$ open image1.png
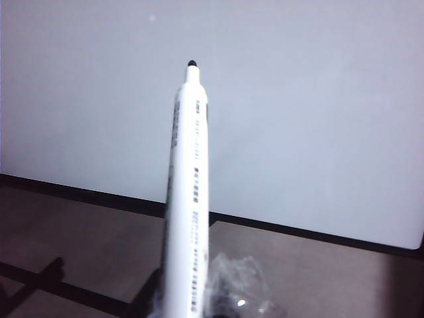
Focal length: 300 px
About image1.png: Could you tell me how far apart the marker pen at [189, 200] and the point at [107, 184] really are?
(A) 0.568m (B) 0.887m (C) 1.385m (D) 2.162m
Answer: (A) 0.568m
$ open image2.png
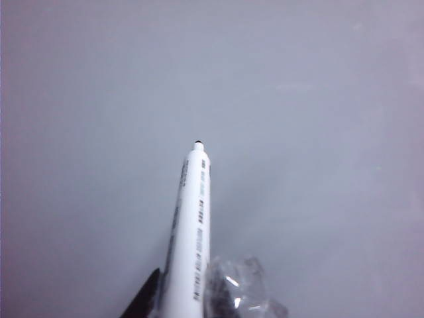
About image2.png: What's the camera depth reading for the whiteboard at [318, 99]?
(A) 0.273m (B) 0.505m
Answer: (A) 0.273m
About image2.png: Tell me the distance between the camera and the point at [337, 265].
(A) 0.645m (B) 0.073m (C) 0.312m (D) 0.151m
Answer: (C) 0.312m
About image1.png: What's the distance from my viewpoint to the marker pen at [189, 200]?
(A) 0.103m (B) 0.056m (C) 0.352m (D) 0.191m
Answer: (A) 0.103m
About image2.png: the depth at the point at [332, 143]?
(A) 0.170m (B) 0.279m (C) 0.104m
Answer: (B) 0.279m
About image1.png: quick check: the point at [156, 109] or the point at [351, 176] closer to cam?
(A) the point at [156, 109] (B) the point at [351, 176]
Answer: (B) the point at [351, 176]
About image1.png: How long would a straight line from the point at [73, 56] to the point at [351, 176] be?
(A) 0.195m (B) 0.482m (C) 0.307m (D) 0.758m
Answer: (B) 0.482m
